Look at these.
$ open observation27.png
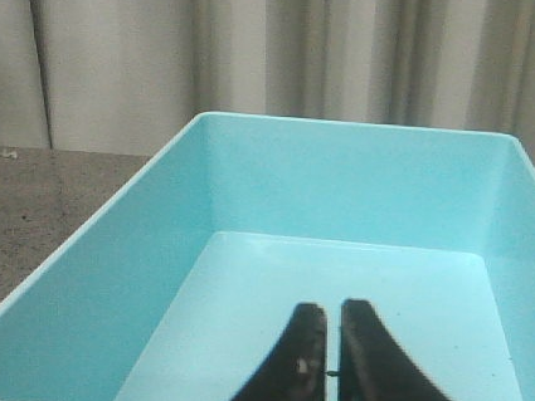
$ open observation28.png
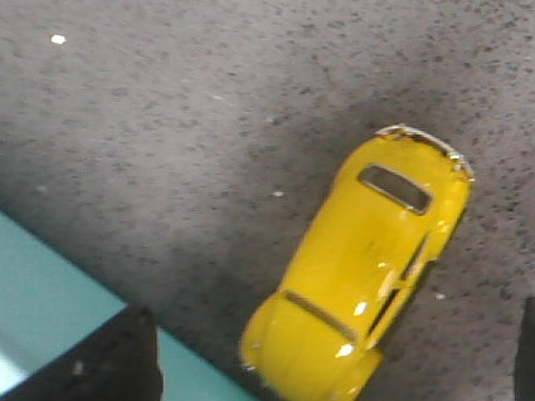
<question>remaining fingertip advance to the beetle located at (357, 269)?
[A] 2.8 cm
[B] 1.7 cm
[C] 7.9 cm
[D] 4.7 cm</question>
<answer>C</answer>
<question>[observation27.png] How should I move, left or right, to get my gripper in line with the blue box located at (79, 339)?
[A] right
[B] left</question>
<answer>B</answer>
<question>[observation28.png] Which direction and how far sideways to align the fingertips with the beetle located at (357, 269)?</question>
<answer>0.9 cm right</answer>
